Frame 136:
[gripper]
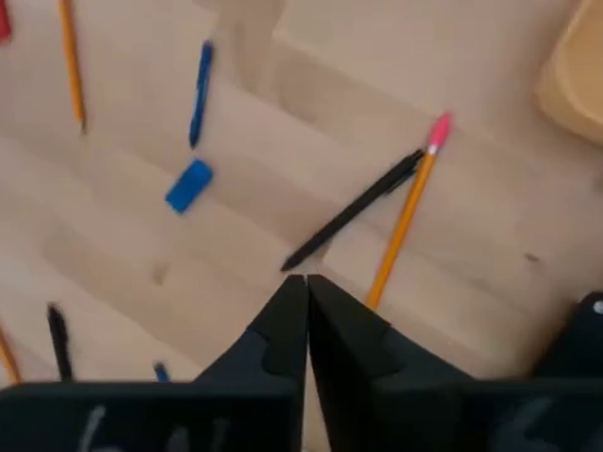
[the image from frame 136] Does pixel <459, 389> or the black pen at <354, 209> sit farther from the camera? the black pen at <354, 209>
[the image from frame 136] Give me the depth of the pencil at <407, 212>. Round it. ~31 cm
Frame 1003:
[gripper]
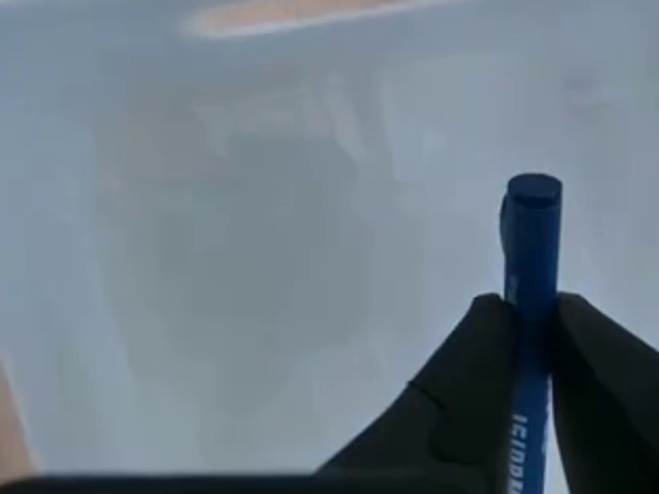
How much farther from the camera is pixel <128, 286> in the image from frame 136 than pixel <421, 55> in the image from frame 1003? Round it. 20 cm
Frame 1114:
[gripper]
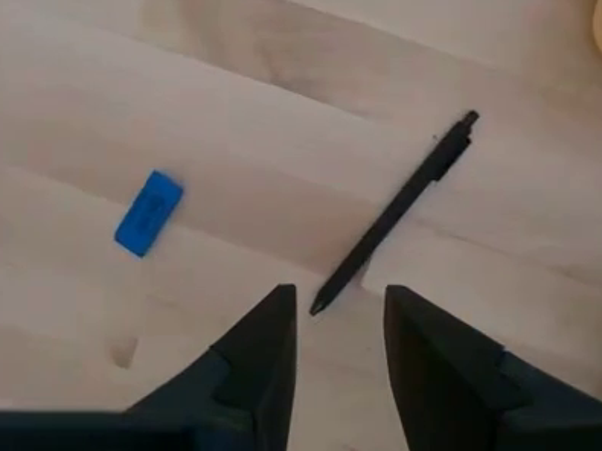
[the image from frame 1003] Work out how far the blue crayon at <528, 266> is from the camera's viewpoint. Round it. ~9 cm
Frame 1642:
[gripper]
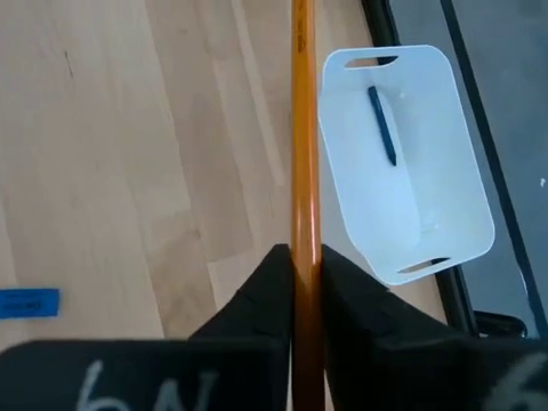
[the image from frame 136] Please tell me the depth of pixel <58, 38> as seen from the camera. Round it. ~36 cm
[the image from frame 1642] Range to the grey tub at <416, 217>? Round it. ~41 cm
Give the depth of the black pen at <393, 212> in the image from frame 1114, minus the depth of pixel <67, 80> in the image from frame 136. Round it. -8 cm
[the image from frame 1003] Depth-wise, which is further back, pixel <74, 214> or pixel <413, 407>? pixel <74, 214>
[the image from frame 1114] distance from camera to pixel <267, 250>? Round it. ~29 cm
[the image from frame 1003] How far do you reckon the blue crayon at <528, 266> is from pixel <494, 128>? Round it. ~9 cm
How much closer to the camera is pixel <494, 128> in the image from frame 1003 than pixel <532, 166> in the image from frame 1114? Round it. 10 cm
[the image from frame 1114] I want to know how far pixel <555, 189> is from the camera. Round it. ~28 cm
